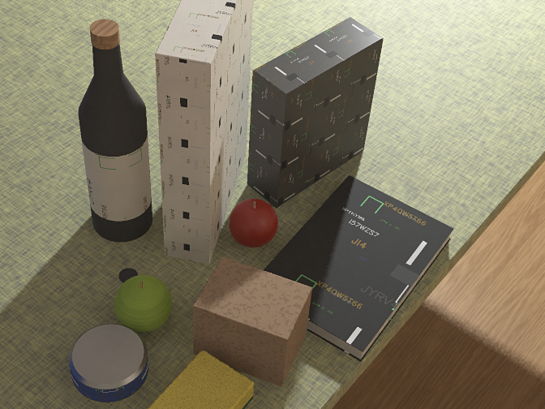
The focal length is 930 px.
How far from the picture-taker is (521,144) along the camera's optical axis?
4.358ft

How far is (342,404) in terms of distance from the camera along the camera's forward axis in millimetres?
1923

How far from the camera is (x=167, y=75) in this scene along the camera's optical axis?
36.99 inches

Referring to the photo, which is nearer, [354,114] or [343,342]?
[343,342]

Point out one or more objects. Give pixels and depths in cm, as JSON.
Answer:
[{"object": "bottle", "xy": [115, 143], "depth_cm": 104.0}, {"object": "box", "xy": [311, 109], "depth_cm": 113.4}, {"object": "can", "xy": [109, 363], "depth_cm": 100.4}]

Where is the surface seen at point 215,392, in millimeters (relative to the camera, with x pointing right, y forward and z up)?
(-61, 990, -200)

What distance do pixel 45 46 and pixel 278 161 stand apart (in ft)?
1.566

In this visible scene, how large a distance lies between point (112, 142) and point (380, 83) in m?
0.515

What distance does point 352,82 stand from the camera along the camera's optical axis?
45.89 inches

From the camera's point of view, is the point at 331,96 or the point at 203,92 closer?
the point at 203,92

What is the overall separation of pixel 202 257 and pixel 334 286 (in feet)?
0.549

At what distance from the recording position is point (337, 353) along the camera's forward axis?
107.0 cm

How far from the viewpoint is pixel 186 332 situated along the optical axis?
3.538ft

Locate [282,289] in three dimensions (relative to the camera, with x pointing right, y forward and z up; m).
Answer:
(0.011, 1.012, -0.093)

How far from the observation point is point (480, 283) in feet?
7.089

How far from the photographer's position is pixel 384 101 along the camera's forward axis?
1377 mm

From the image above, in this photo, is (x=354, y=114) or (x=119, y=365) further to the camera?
(x=354, y=114)

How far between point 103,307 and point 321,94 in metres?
0.365
